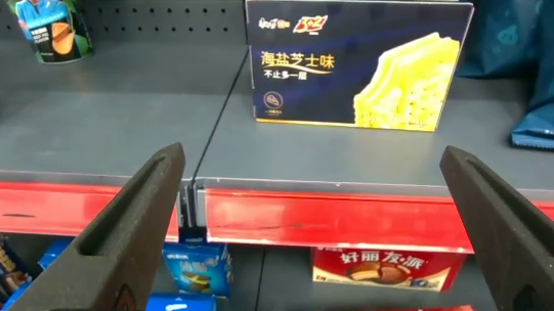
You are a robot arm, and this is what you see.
Q1. Can you estimate how far the point at (353, 189) is from the dark blue box near (359, 57)?
[A] 11 cm
[B] 23 cm
A1. A

Q2. Of the point at (504, 107) and the dark blue box near (359, 57), which is a longer way from the camera?
[A] the point at (504, 107)
[B] the dark blue box near (359, 57)
A2. A

Q3. From this vantage point, how far off is the point at (544, 30)?
[A] 65 cm
[B] 30 cm
[C] 44 cm
[D] 97 cm
A3. B

Q4. In three-dimensional space, how far apart are the point at (70, 154) and the point at (380, 264)?
[A] 77 cm
[B] 51 cm
A4. B

Q5. Tell me if the point at (455, 236) is nearer to the camera than 15 cm.
[A] No
[B] Yes
A5. A

Q6. How much distance separates the camera from the point at (380, 264)?
[A] 100 cm
[B] 58 cm
A6. B

